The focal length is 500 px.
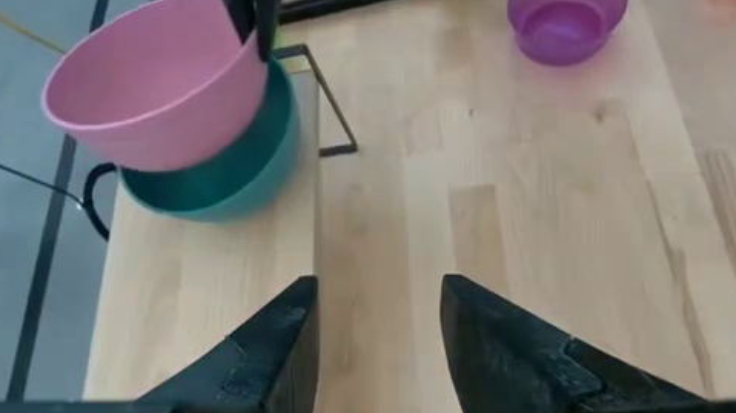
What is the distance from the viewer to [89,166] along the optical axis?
177.6cm

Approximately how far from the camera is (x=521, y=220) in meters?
0.509

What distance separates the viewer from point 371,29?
657 mm

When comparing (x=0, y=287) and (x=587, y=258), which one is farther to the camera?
(x=0, y=287)

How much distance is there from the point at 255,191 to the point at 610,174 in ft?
1.162

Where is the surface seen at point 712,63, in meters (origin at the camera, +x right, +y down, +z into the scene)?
(0.352, -0.146, 0.531)

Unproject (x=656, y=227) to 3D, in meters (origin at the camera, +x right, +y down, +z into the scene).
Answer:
(0.269, 0.020, 0.477)

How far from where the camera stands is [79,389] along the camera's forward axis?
141.4cm

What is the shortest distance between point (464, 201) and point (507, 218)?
0.154ft

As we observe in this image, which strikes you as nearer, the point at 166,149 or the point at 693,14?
the point at 166,149

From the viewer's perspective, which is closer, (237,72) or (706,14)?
(237,72)

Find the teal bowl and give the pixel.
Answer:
[220, 168]

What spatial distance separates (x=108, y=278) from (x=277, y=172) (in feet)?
0.597

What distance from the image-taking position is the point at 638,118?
525mm

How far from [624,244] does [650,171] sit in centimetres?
8.2

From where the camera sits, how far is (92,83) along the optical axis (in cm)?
34.7

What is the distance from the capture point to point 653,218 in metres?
0.481

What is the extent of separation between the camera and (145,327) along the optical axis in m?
0.387
